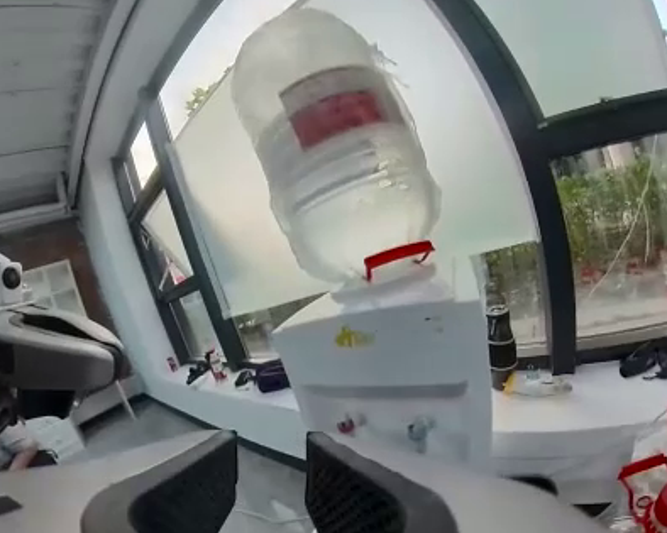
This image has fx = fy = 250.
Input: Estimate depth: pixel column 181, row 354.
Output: 208.6 centimetres
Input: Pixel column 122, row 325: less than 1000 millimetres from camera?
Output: no
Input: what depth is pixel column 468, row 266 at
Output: 39.9 centimetres
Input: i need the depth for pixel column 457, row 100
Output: 78.2 centimetres
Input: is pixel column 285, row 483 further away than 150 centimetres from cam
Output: no
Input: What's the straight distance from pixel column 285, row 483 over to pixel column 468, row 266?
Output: 114.9 centimetres
